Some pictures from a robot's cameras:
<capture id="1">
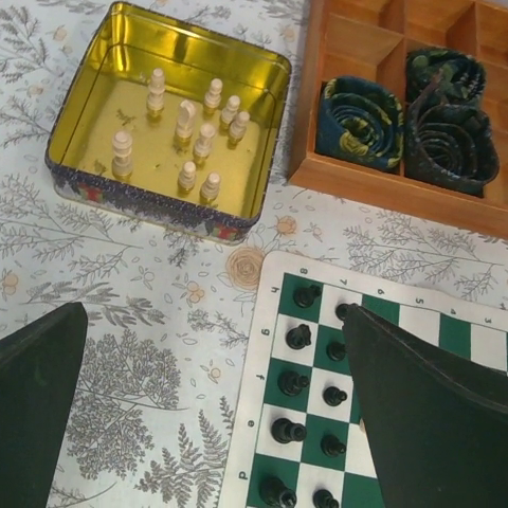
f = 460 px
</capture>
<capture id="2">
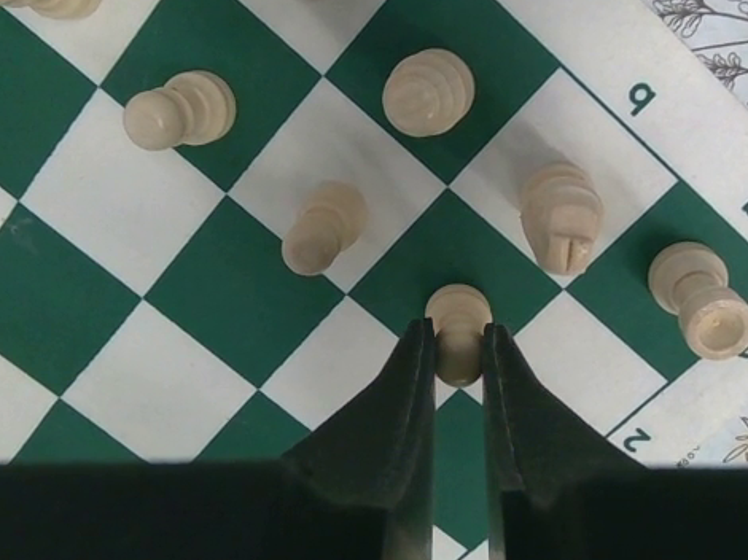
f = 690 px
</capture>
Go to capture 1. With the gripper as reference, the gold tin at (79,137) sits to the left.
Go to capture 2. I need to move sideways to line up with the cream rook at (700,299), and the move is five centimetres right.
